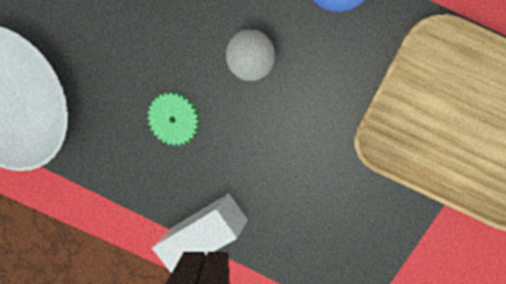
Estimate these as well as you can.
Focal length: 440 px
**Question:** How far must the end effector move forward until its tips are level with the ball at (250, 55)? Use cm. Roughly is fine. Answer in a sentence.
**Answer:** The approach-axis offset between the TCP and the ball at (250, 55) is 29 cm.

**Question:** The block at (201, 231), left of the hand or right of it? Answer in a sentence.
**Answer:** Compared with the jaws, the block at (201, 231) is off to the left.

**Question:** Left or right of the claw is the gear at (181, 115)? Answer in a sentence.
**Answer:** The side of the gripper that the gear at (181, 115) is on is the left.

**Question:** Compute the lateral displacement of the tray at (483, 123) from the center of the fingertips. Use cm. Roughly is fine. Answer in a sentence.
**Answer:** With respect to the gripper tips, the lateral displacement of the tray at (483, 123) is 20 cm right.

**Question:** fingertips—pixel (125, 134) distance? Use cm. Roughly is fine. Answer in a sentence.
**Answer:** The gap from the gripper tips to pixel (125, 134) is around 39 cm.

